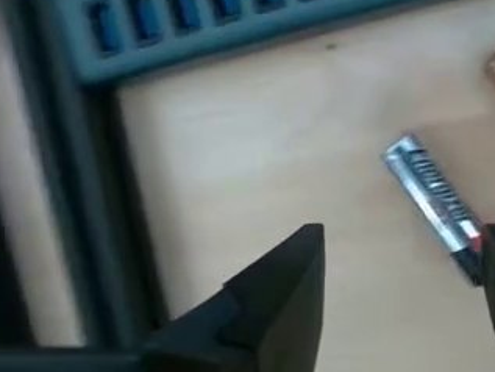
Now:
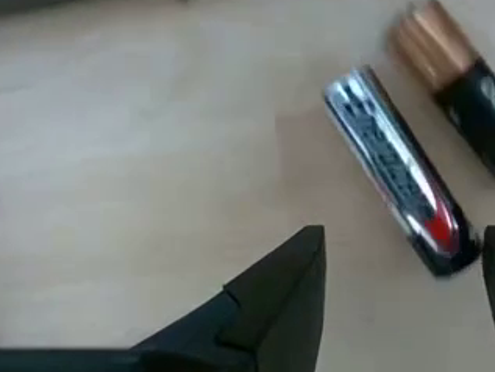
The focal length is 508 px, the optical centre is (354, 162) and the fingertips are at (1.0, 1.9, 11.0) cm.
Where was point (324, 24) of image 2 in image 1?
[435, 58]
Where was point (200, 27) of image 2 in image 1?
[342, 65]
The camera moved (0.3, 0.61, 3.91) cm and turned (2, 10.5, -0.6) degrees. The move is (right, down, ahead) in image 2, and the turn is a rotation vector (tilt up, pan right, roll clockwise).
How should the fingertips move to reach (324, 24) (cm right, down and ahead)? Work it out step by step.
Same point in image 1: (435, 58)
Lens distortion: small
Corrected for the turn = (435, 58) rotated by (-2, -10.5, 0.6) degrees = (342, 78)
Parallax in y = 78 - 24 = 54 px
Pixels from centre = 78 - 162 = -84 px
Depth = (focal length * move down - pixels from centre * move ahead) / parallax = (508 * 0.61 - (-84) * 3.91) / 54 = (309.88 - (-328.44)) / 54 = 638.32 / 54 = 11.8 cm
Right of the camera = (x - centre x) * depth / focal length = (324 - 354) * 11.8 / 508 = -0.7 cm
Down from the camera = (y - centre y) * depth / focal length = (24 - 162) * 11.8 / 508 = -3.2 cm
Offset = (right, down, depth) - fingertips = (-0.7, -3.2, 11.8) - (1.0, 1.9, 11.0) = (-1.7, -5.1, 0.8) cm
Between the fingers? no
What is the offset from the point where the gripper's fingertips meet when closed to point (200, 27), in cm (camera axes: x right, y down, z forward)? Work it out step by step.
Same point in image 1: (342, 65)
Lens distortion: small
Corrected for the turn = (342, 65) rotated by (-2, -10.5, 0.6) degrees = (249, 81)
Parallax in y = 81 - 27 = 54 px
Pixels from centre = 81 - 162 = -81 px
Depth = (focal length * move down - pixels from centre * move ahead) / parallax = (508 * 0.61 - (-81) * 3.91) / 54 = (309.88 - (-316.71)) / 54 = 626.59 / 54 = 11.6 cm
Right of the camera = (x - centre x) * depth / focal length = (200 - 354) * 11.6 / 508 = -3.5 cm
Down from the camera = (y - centre y) * depth / focal length = (27 - 162) * 11.6 / 508 = -3.1 cm
Offset = (right, down, depth) - fingertips = (-3.5, -3.1, 11.6) - (1.0, 1.9, 11.0) = (-4.5, -5.0, 0.6) cm
Between the fingers? no
